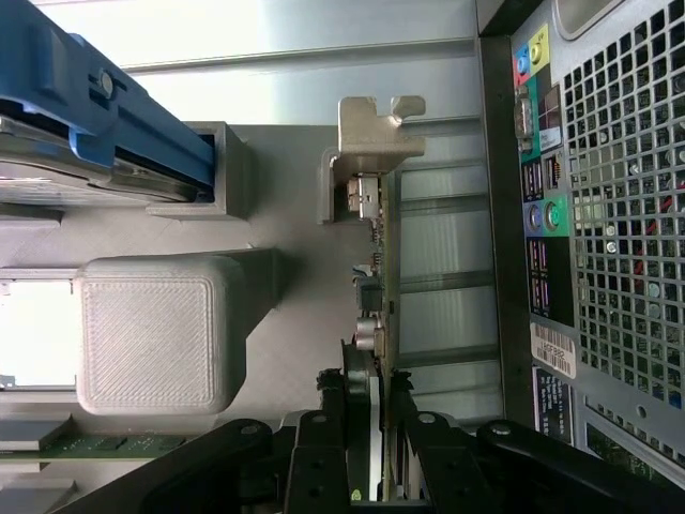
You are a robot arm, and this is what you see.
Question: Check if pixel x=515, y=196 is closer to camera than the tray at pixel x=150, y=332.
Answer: no

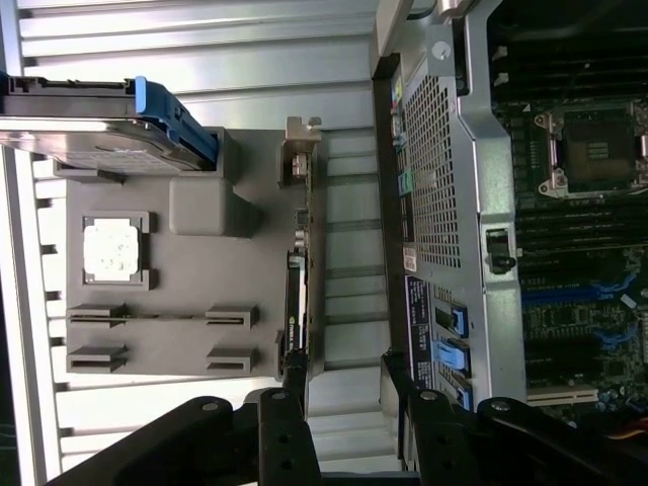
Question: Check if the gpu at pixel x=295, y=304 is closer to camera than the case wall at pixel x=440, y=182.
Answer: no

